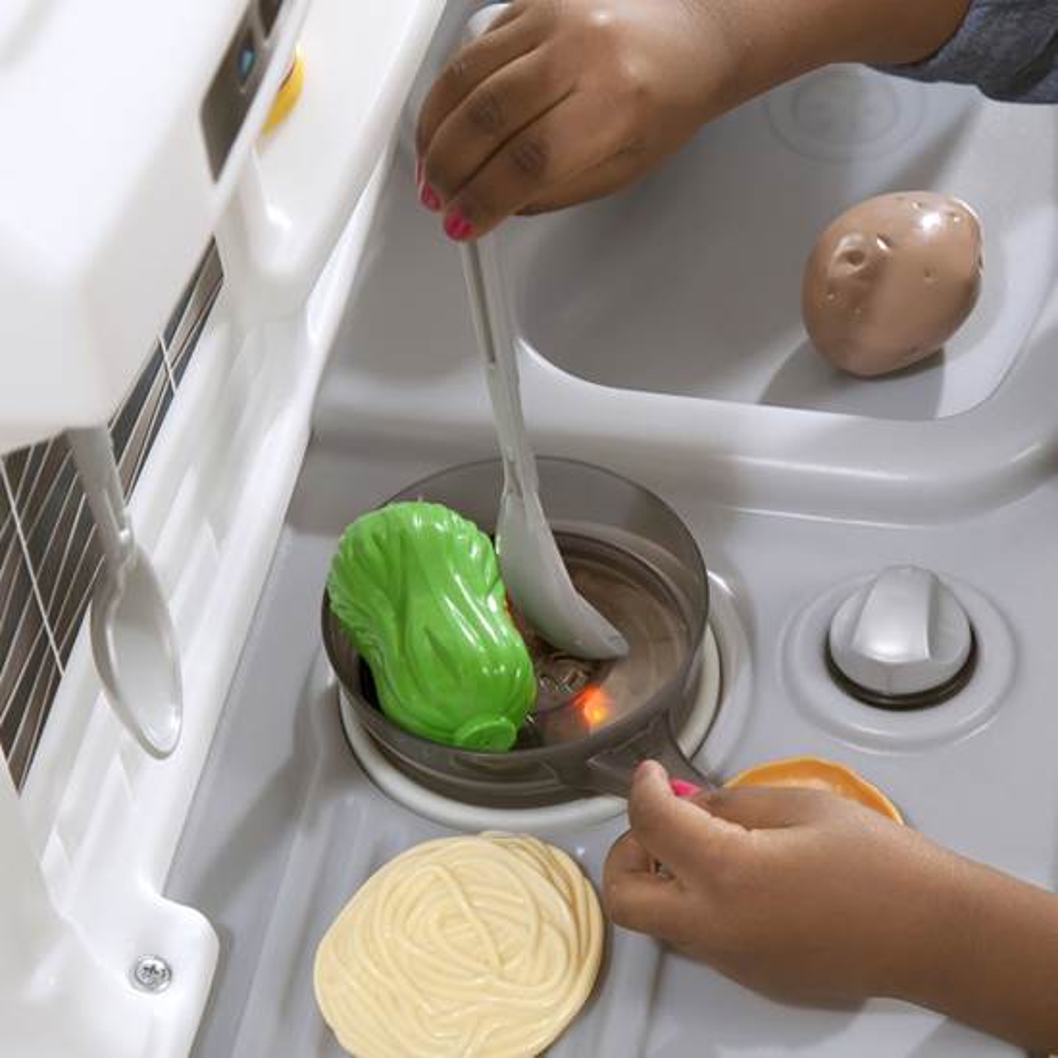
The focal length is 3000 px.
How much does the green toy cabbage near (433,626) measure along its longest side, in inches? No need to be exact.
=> 3 in or so.
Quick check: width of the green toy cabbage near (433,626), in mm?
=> About 51 mm.
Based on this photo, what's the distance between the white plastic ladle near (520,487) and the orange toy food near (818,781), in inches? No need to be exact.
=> ~6 in
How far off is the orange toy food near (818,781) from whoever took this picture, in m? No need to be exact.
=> About 1.00 m from the camera.
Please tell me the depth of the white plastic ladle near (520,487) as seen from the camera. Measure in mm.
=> I'd say 1012 mm.
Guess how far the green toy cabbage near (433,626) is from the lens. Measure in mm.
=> Approximately 986 mm.
